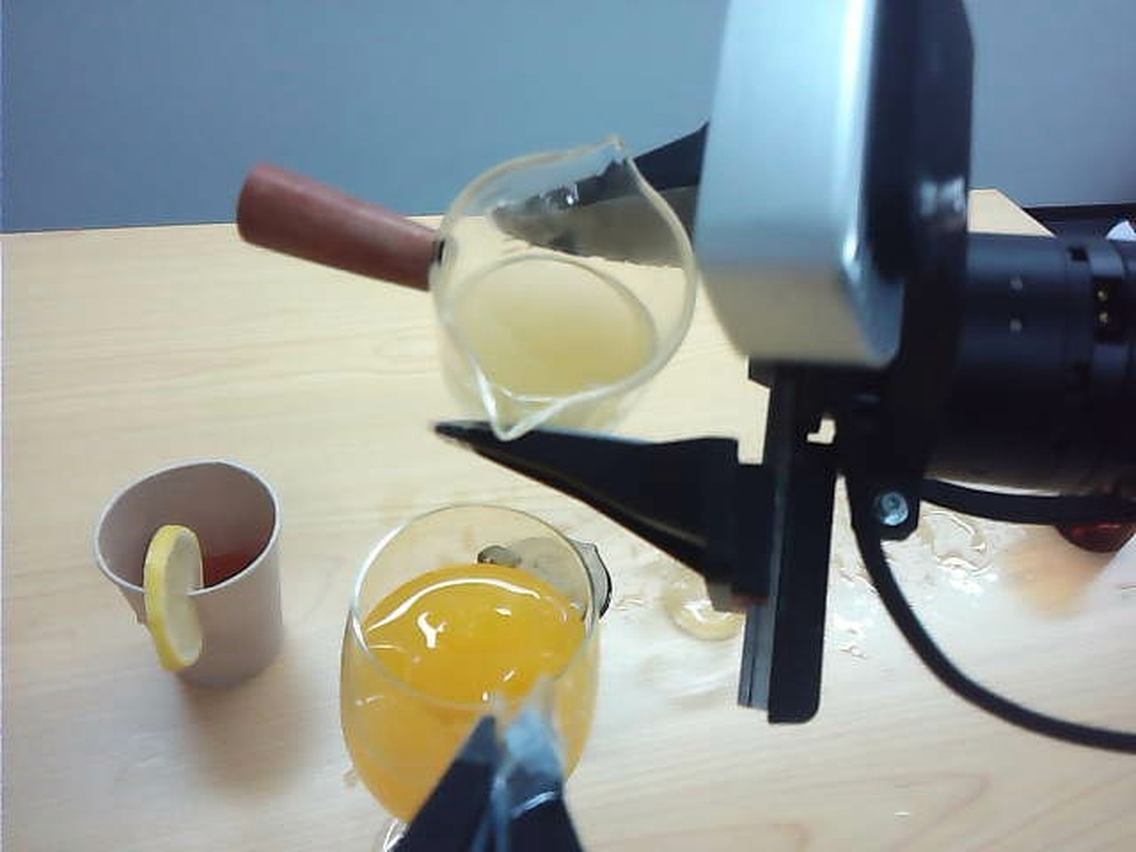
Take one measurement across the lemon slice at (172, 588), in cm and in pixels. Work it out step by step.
Real span ≈ 5.5 cm
Opposite edges: (171, 526), (174, 671)
Apparent span = √((174 − 171)² + (671 − 526)²) = 145 px
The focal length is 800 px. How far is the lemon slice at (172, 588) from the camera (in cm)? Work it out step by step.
Distance from the camera = focal length × real span ÷ apparent span = 800 × 5.5 ÷ 145 = 30.3 cm
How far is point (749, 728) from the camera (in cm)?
40.9
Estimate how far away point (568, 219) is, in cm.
18.7
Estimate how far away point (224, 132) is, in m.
1.589
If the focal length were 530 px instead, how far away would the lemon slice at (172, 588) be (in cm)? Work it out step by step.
Distance from the camera = focal length × real span ÷ apparent span = 530 × 5.5 ÷ 145 = 20.1 cm
